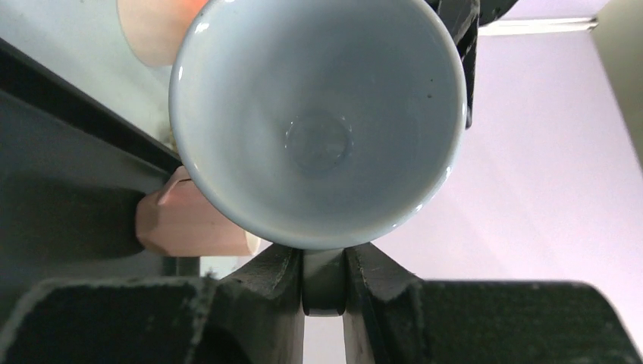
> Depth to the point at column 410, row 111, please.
11.2 cm
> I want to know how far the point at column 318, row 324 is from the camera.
66.4 cm
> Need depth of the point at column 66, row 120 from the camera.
23.6 cm
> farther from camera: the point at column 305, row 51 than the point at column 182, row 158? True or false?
True
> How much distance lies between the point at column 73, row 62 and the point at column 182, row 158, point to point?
23.9 cm
